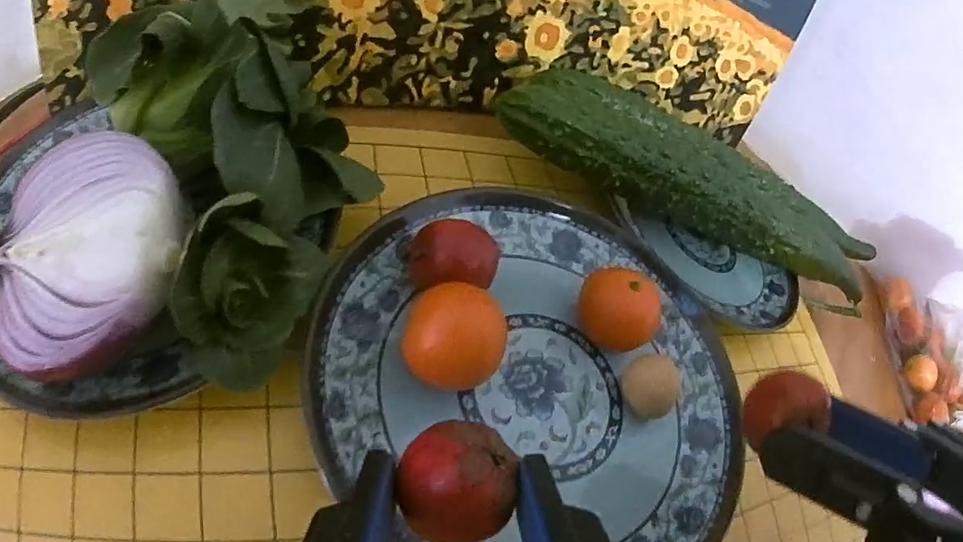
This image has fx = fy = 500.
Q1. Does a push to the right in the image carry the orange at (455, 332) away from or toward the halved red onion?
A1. Away from

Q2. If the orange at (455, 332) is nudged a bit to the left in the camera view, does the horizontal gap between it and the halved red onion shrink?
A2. Yes

